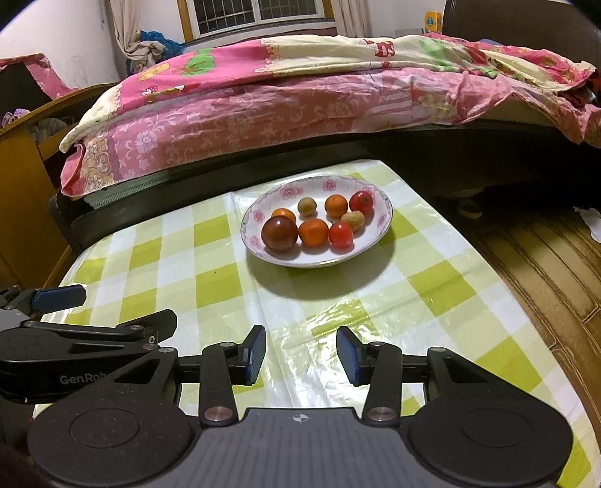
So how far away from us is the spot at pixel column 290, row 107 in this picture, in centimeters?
39.7 cm.
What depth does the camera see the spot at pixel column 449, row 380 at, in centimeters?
6.5 cm.
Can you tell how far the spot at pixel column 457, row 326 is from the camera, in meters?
0.223 m.
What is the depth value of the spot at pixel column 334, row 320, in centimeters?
25.9 cm.
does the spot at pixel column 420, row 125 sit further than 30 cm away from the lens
Yes.
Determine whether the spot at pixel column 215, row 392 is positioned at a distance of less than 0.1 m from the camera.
Yes.
